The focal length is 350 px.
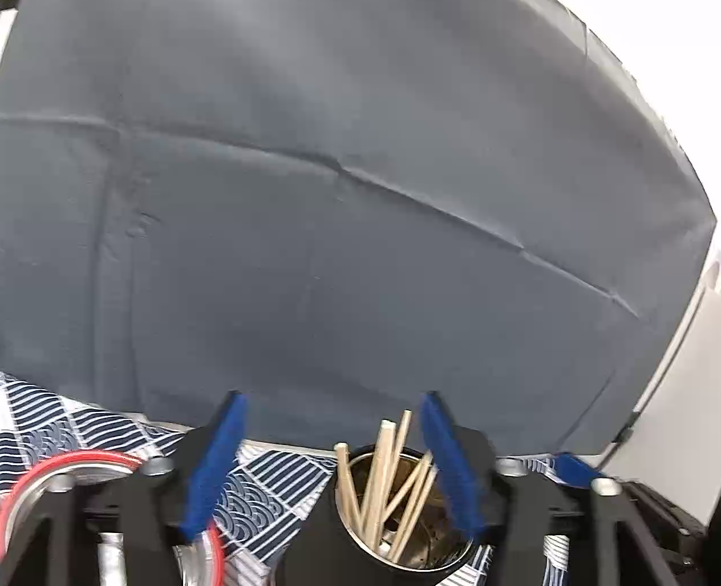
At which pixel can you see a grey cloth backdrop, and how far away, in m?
(333,195), 0.283 m

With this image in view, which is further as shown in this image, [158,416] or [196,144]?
[158,416]

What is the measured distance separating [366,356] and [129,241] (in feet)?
0.842

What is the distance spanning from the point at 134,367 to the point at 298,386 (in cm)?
17.9

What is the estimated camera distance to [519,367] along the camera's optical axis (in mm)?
423

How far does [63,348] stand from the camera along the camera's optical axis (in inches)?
10.80

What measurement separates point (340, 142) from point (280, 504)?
355 millimetres

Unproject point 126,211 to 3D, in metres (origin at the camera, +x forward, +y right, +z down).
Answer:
(0.246, -0.198, -0.073)

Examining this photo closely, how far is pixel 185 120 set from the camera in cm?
22.9

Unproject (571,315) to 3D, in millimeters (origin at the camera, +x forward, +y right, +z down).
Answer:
(409, 284, 26)

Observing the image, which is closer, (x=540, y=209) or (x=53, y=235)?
(x=53, y=235)

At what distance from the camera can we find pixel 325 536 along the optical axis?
0.164m

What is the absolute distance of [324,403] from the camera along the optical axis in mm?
373

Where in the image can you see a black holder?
(333, 565)

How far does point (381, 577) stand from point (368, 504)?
6.3cm

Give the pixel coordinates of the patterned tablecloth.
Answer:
[20, 418]

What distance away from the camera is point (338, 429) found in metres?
0.395

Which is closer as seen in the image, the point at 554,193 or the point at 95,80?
the point at 95,80

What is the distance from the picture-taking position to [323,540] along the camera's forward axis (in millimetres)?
166

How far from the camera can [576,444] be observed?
573 millimetres
